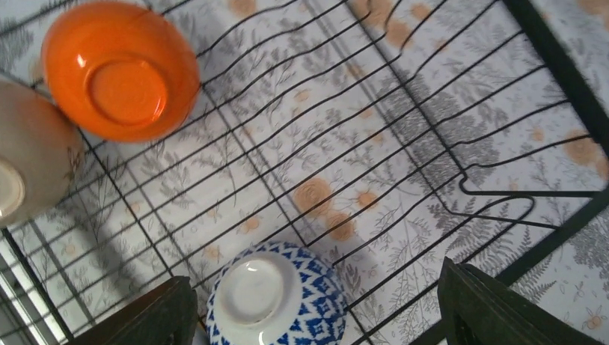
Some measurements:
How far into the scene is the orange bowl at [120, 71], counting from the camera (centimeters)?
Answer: 23.1
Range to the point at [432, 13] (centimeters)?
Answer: 36.0
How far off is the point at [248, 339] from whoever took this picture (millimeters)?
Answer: 214
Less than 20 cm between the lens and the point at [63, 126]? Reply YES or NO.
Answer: NO
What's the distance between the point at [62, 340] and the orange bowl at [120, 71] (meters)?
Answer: 0.248
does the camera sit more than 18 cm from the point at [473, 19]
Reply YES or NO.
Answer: YES
